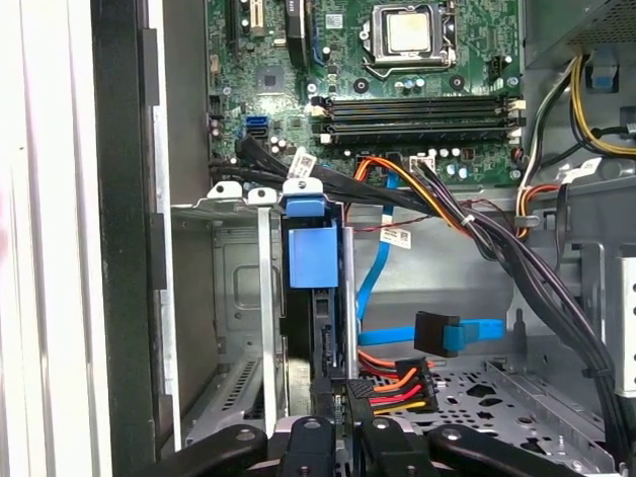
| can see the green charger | No. |
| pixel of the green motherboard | 296,86 |
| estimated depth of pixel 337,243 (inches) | 7.2 |
